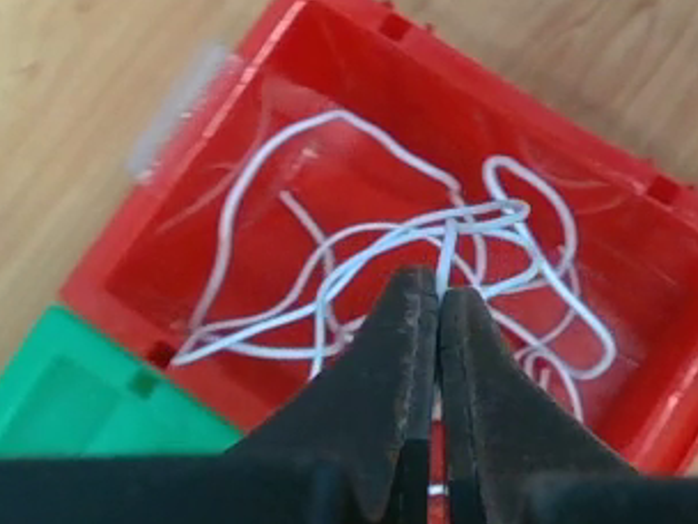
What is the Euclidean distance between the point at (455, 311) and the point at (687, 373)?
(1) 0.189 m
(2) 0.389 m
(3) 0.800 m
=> (1)
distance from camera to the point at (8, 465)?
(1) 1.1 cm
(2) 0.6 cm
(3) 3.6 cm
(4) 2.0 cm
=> (3)
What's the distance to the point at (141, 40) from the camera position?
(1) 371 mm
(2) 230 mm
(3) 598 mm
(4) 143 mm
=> (1)
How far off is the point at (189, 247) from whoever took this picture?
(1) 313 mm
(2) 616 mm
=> (1)
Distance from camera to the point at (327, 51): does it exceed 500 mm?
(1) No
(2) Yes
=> (1)
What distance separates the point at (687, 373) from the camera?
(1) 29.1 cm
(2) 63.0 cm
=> (1)
